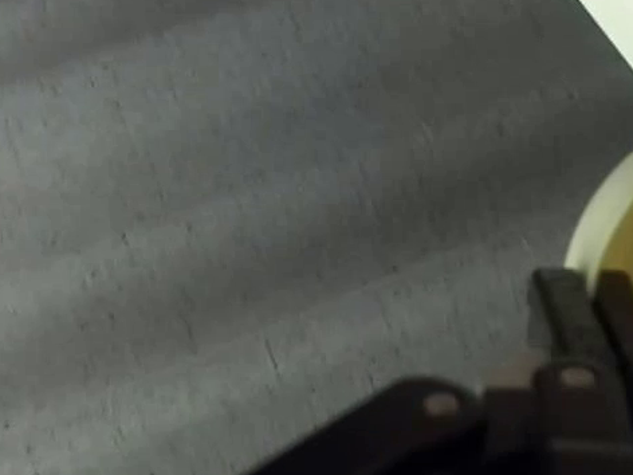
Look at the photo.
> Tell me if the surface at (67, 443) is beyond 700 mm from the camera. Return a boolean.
True
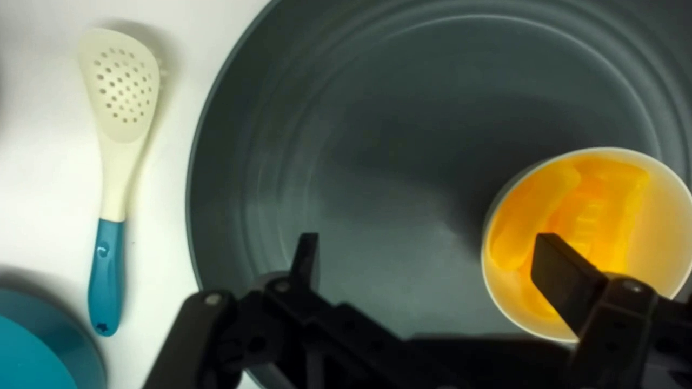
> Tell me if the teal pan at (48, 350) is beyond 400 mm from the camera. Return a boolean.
False
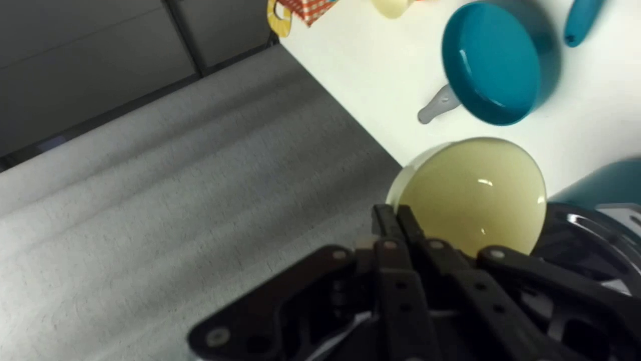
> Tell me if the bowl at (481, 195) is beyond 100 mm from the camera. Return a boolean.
True
